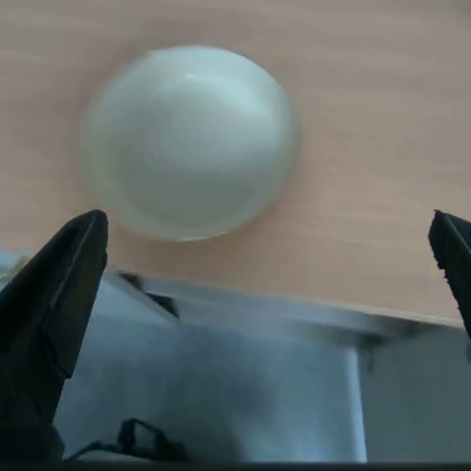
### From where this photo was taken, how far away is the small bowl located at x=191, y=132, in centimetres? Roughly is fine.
Close to 31cm.

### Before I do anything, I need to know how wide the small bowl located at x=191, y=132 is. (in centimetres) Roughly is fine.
I'd estimate 15cm.

